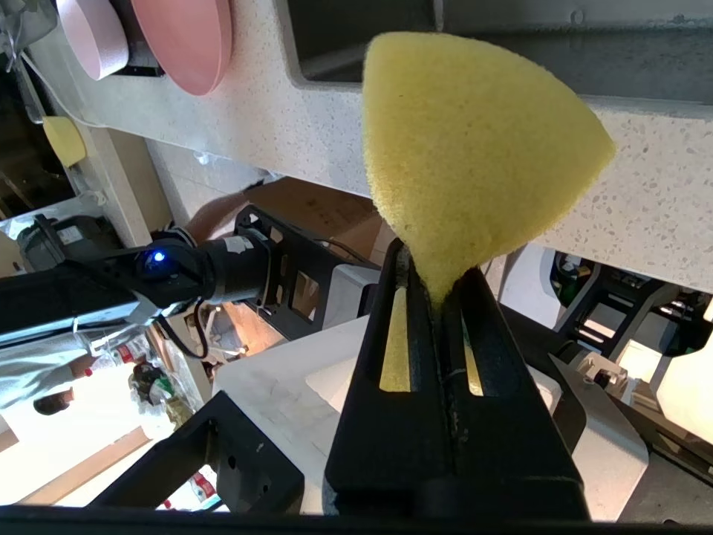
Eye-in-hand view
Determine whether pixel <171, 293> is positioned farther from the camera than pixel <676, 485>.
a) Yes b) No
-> a
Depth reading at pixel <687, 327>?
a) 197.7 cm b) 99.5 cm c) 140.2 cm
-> b
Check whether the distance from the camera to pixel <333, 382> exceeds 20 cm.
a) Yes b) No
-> a
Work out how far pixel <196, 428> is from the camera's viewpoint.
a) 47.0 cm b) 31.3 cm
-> b
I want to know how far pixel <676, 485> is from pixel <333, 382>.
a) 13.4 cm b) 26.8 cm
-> b
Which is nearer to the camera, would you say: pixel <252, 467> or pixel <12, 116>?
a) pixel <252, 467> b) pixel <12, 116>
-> a
